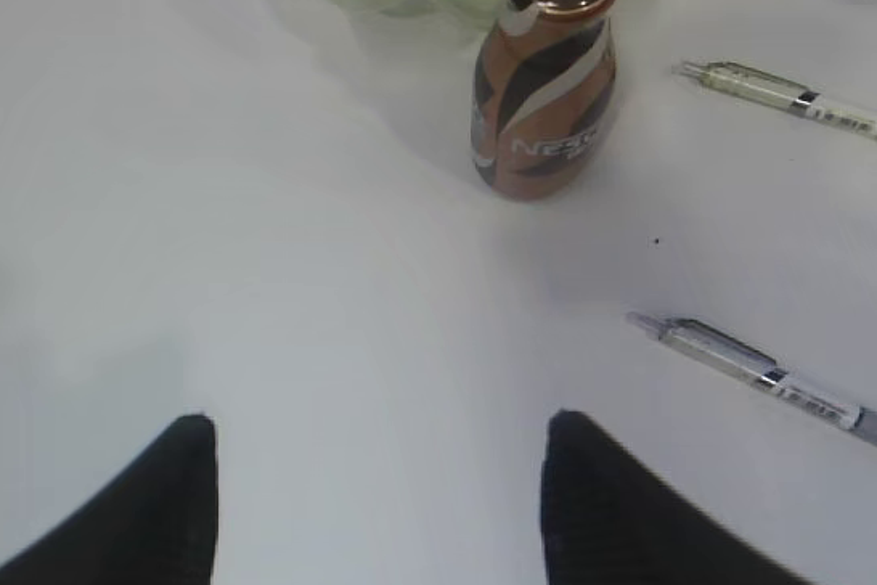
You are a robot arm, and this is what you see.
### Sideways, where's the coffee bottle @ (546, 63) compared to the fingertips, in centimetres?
right 6.1 centimetres

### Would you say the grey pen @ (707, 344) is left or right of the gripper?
right

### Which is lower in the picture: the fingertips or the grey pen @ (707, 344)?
the fingertips

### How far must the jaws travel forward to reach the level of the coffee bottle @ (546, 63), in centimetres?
~18.8 centimetres

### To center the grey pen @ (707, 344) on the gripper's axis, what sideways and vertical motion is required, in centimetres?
right 14.5 centimetres, down 8.5 centimetres

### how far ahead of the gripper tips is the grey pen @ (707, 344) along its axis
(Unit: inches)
~8.3 inches

